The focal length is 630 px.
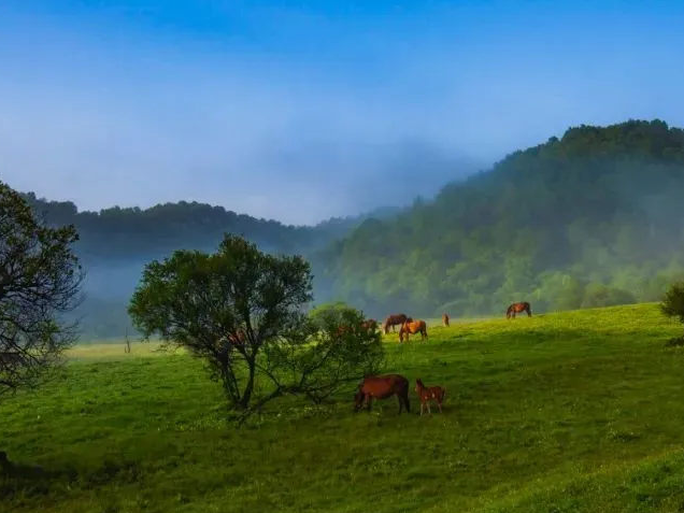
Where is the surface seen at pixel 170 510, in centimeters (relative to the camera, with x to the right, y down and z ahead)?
(-614, 919, 2308)

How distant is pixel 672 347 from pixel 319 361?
29257 mm

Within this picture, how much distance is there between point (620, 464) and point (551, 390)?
15365mm

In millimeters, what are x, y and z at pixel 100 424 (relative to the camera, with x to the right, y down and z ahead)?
(-13476, 9463, 36281)

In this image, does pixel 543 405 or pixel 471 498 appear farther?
pixel 543 405

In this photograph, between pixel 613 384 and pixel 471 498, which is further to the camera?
pixel 613 384

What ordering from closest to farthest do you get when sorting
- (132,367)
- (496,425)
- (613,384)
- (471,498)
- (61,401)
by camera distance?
(471,498)
(496,425)
(613,384)
(61,401)
(132,367)

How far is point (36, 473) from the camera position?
27.2m

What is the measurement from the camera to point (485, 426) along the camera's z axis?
3009 centimetres

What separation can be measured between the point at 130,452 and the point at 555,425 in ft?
66.2

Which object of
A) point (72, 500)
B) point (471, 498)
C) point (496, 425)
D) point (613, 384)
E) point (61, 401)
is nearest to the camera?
point (471, 498)

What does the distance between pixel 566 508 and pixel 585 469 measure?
628cm

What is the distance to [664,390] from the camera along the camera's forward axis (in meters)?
34.7

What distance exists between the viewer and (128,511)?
23.1 meters

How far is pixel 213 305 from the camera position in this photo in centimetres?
3546

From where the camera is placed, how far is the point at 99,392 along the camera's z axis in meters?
47.4

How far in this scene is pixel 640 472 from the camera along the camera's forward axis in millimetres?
18788

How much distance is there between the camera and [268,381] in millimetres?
45627

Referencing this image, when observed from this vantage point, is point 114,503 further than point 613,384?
No

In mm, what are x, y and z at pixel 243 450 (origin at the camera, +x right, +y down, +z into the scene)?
(-4529, 9054, 29612)

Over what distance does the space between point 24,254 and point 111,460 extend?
32.4ft

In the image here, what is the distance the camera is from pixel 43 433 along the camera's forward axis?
34.8m

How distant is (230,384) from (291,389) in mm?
3714
